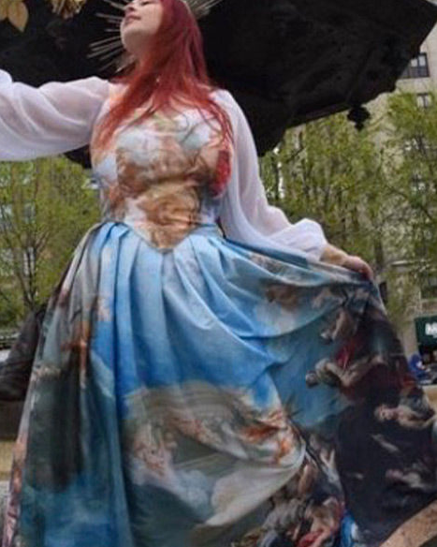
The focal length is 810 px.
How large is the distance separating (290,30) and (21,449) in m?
3.03

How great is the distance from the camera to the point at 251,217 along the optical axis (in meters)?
2.92

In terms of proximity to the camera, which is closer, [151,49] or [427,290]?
[151,49]

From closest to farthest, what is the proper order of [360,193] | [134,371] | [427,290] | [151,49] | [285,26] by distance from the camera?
[134,371], [151,49], [285,26], [360,193], [427,290]

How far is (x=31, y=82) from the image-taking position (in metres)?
5.11

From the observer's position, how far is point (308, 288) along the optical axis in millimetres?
2561

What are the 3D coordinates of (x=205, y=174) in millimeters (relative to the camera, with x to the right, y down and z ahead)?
(-45, -335, 2745)

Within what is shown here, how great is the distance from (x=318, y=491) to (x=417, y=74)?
179 feet

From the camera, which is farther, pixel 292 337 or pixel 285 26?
pixel 285 26

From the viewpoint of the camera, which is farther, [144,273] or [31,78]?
[31,78]

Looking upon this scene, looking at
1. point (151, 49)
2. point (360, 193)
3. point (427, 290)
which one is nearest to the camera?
point (151, 49)

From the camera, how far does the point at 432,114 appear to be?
33.9 metres

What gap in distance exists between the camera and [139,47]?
2.92m

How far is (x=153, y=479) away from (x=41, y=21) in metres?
3.02

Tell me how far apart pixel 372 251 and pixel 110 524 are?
30496 millimetres

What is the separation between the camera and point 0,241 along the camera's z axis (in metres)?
34.0

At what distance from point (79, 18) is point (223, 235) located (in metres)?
2.10

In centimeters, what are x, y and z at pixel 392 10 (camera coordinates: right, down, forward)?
(99, -149, 460)

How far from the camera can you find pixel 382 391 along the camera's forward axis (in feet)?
8.37

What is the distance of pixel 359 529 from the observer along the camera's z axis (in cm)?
239

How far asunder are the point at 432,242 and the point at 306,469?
3243 centimetres

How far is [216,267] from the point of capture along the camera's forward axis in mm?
2515

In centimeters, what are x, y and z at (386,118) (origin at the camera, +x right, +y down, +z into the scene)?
(742, -684, 3594)
